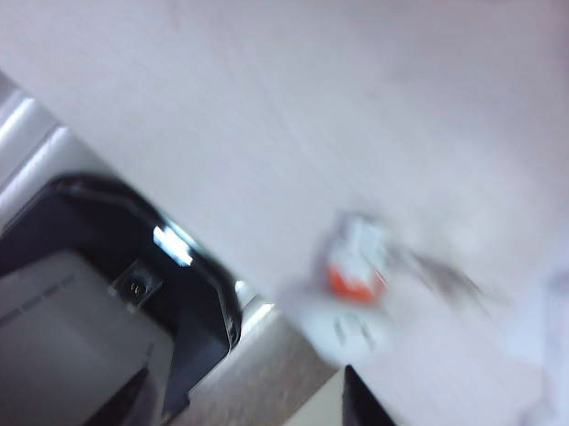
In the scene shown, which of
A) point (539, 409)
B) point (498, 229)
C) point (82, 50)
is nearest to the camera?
point (82, 50)

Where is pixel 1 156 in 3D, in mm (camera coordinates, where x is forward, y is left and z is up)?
(879, 588, 118)

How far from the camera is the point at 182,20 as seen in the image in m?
0.228

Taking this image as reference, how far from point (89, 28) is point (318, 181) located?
0.152 meters

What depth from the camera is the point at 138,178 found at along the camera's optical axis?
0.814ft

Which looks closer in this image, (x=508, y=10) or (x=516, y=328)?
(x=508, y=10)

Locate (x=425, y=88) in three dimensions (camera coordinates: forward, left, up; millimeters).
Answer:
(245, -83, 73)

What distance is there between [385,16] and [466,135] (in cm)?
8.6

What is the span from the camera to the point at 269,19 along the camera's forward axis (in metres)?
0.231

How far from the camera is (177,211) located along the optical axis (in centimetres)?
25.4

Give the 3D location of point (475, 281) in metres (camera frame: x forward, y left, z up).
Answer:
(0.277, -0.127, -0.045)

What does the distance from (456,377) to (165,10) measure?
298 mm

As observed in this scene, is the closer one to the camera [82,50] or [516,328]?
[82,50]

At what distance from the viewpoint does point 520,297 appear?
282mm

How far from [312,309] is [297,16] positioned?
7.01 inches

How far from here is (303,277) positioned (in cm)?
26.9

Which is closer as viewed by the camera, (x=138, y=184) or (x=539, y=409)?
(x=138, y=184)

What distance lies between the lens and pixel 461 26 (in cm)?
23.8

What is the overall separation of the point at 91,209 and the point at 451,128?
77.7 centimetres

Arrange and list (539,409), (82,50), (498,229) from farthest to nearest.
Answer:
(539,409) > (498,229) > (82,50)

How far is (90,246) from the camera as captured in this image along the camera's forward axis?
86.1cm

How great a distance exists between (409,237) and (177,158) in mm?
152

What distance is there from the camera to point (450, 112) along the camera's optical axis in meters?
0.250
